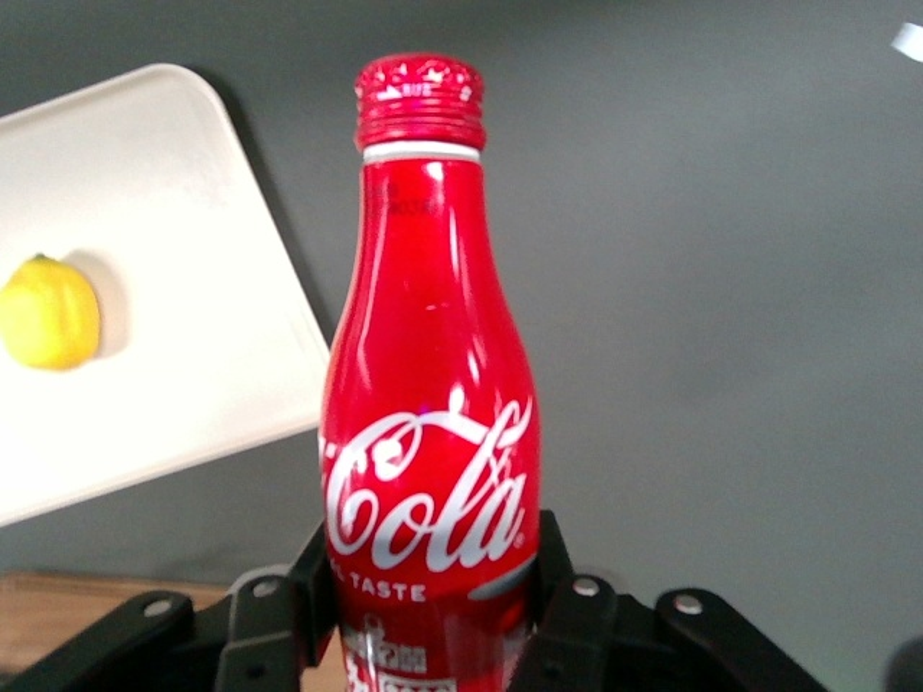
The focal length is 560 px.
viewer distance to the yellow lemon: 35.6cm
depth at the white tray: 37.3cm
